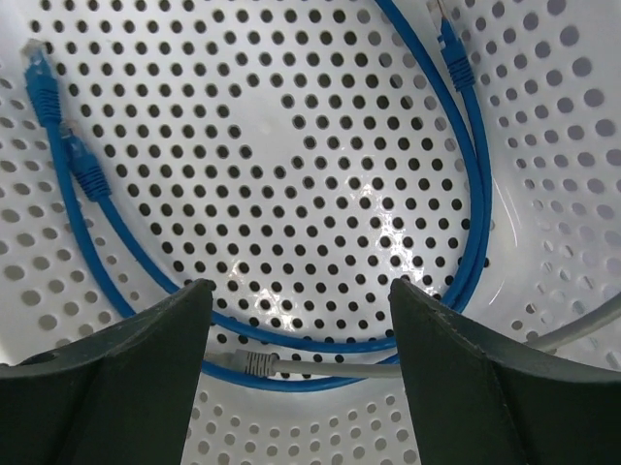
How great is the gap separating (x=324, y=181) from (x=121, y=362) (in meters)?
0.146

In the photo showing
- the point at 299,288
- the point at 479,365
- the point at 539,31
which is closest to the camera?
the point at 479,365

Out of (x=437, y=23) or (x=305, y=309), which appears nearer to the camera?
(x=437, y=23)

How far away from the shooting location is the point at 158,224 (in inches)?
8.26

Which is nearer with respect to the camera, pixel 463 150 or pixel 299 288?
pixel 463 150

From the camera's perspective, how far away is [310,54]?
0.633 feet

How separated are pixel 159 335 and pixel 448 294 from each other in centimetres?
15.7

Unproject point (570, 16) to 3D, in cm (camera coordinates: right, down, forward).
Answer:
(8.8, -7.4, 12.8)

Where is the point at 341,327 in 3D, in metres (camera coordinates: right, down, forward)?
(0.017, 0.052, 0.215)

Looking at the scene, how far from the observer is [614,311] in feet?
0.433

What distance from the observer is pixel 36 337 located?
14.3 cm

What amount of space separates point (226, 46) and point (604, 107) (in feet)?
0.546

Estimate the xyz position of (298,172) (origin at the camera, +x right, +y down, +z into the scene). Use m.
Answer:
(-0.006, -0.033, 0.202)

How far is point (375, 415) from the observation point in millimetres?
203

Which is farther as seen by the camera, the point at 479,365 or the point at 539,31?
the point at 539,31

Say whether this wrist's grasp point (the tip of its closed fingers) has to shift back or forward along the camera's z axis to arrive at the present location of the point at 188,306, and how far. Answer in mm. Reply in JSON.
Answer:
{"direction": "back", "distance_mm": 32}

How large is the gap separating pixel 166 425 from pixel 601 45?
17.6 cm

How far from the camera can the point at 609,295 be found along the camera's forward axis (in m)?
0.156

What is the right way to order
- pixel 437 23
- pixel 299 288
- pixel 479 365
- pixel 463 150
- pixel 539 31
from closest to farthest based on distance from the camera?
pixel 479 365 < pixel 539 31 < pixel 437 23 < pixel 463 150 < pixel 299 288

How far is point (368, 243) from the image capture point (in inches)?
8.16

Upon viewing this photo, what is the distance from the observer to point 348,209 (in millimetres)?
205

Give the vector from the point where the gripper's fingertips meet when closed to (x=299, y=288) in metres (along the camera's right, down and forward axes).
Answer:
(-0.002, 0.009, 0.063)

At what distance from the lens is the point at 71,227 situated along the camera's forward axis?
0.584 feet

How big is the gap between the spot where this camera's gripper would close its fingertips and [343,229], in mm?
66

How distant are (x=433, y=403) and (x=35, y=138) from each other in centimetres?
20.9

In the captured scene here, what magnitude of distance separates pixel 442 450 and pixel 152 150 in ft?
0.622

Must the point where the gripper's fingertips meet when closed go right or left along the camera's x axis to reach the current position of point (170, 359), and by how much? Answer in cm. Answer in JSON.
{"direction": "left", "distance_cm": 3.4}
